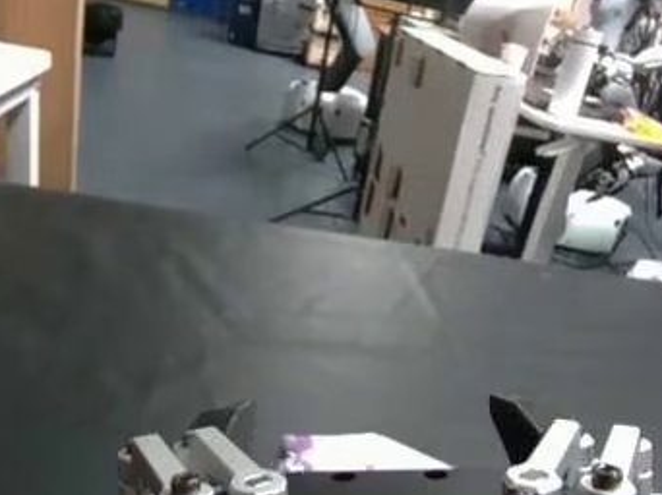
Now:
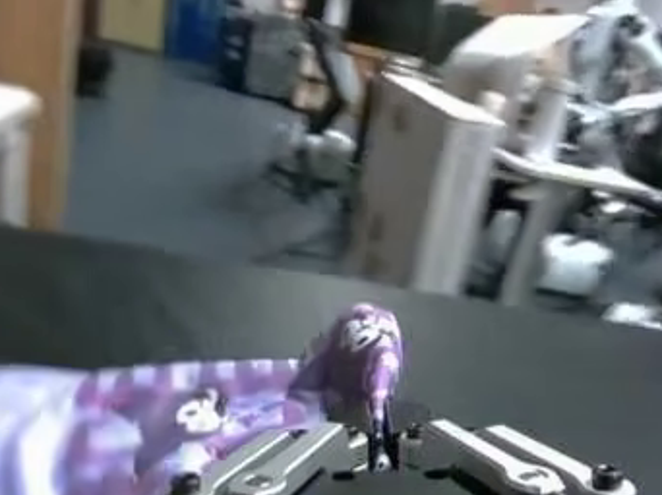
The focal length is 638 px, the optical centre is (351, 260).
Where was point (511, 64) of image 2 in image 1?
[531, 15]
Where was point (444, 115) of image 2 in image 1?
[467, 68]
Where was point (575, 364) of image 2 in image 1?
[604, 323]
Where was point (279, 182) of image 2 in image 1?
[293, 141]
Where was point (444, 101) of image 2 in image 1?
[466, 54]
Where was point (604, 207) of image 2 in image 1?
[628, 163]
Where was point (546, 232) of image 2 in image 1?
[567, 189]
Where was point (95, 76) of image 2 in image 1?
[110, 34]
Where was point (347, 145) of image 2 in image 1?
[361, 102]
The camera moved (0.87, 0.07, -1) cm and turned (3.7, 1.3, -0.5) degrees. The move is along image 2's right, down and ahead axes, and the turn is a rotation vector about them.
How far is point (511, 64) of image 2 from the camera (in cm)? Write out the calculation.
Same point in image 1: (531, 15)
Lens distortion: small
Without the rotation = (531, 15) rotated by (-3.7, -1.3, 0.5) degrees = (514, 64)
Disparity in x = 514 - 511 = 3 px, too small to triangulate
Estimated depth ≈ 237.5 cm
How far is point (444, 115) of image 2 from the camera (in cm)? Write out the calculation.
Same point in image 1: (467, 68)
Lens distortion: small
Without the rotation = (467, 68) rotated by (-3.7, -1.3, 0.5) degrees = (452, 114)
Disparity in x = 452 - 444 = 8 px, too small to triangulate
Estimated depth ≈ 133.6 cm
